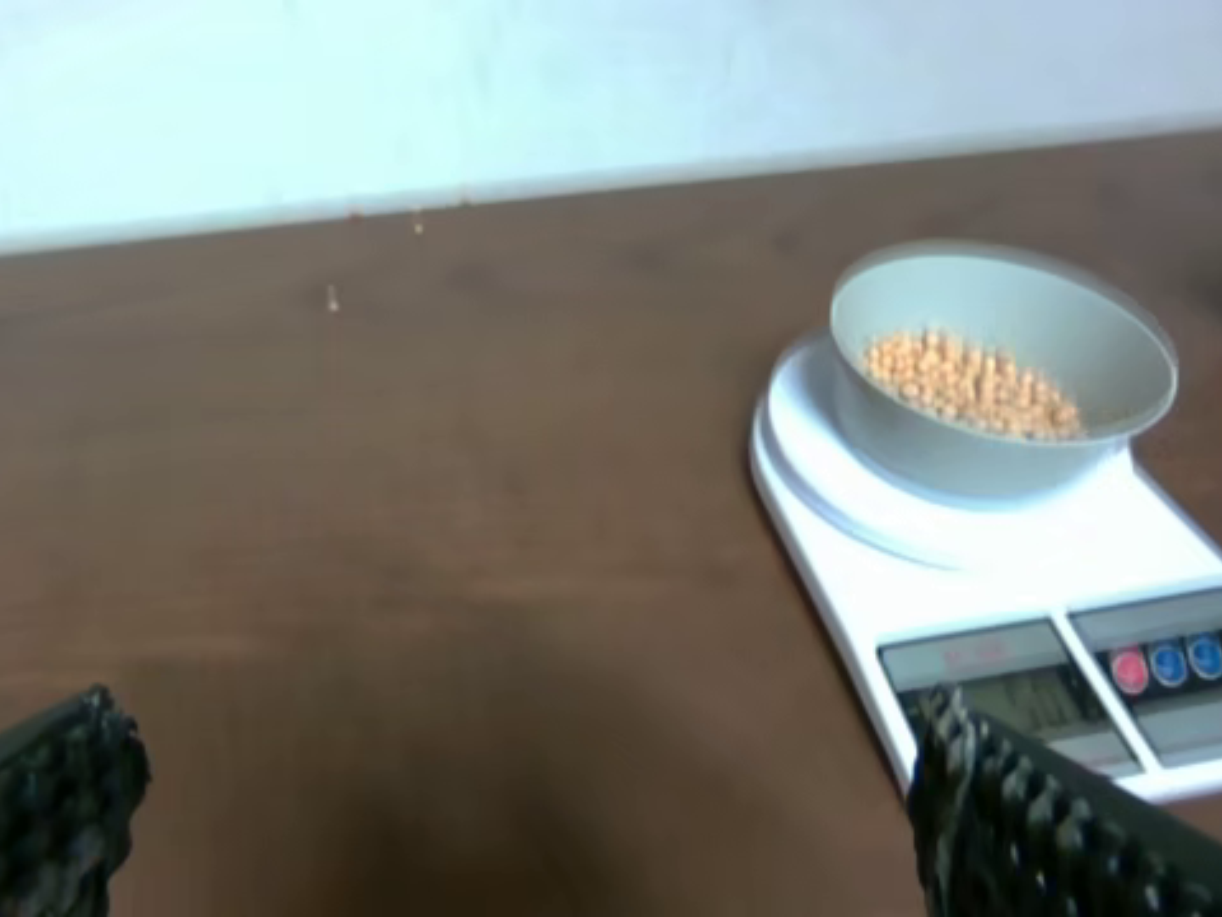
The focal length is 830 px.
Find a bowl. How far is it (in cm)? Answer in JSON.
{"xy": [994, 294], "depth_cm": 34.3}
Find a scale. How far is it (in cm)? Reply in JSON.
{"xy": [1062, 602], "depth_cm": 29.2}
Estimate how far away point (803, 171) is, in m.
0.600
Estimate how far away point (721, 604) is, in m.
0.320
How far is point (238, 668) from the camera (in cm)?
30.2
